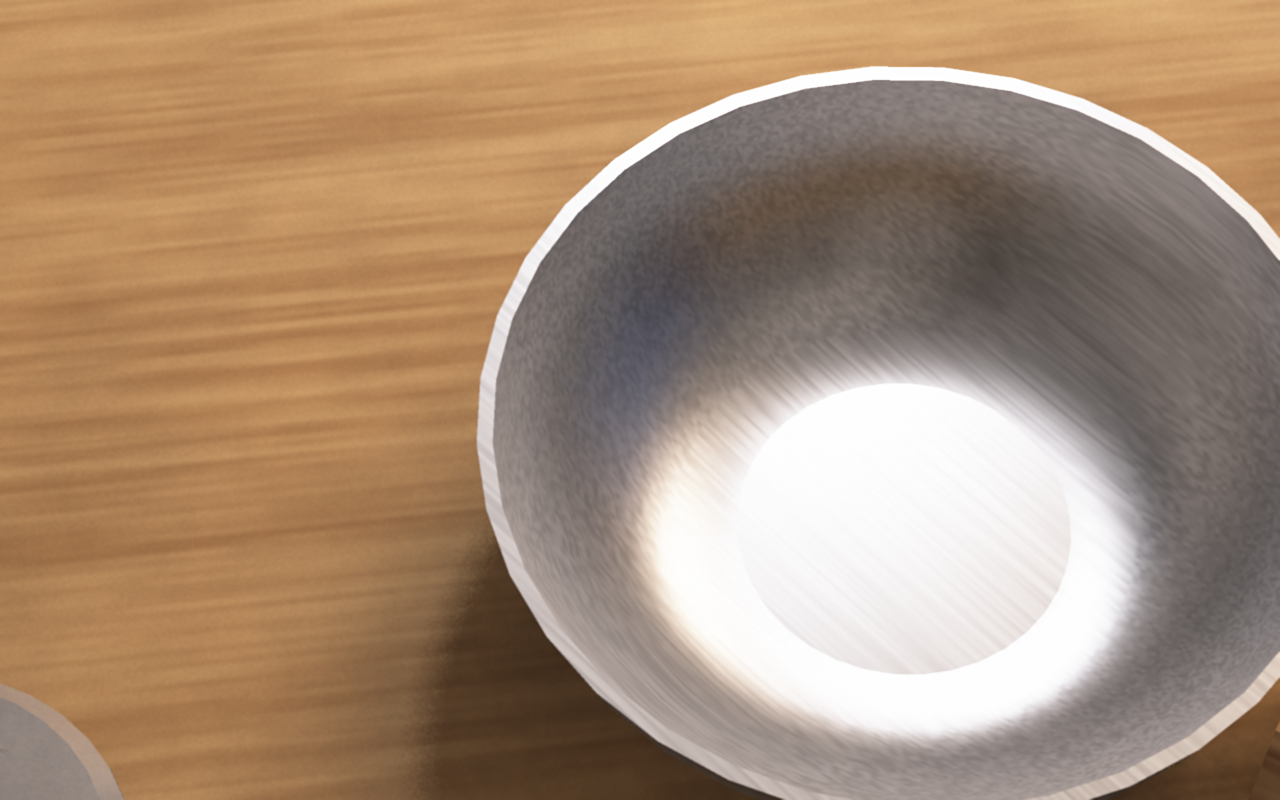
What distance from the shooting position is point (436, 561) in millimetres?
624

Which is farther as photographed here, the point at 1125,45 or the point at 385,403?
the point at 1125,45

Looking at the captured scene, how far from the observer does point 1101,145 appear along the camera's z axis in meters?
0.627

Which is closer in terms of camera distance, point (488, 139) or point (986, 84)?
point (986, 84)

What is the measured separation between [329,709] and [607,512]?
68 millimetres

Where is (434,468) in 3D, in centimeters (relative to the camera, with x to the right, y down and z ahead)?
(-4.3, 1.4, 63.5)

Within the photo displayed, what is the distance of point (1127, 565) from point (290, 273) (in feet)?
0.624

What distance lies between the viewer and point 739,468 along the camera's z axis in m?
0.630

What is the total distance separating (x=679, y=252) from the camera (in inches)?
24.98

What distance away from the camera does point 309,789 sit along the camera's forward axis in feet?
1.959

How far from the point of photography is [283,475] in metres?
0.635

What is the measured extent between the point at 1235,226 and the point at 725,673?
136 mm

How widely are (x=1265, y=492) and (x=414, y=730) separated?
175mm

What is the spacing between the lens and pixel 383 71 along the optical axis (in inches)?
27.19

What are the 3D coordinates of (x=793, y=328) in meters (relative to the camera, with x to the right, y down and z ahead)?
(0.032, -0.015, 0.644)

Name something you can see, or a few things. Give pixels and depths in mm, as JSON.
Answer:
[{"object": "bowl", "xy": [899, 442], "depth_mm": 633}]

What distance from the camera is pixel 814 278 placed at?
2.116 feet
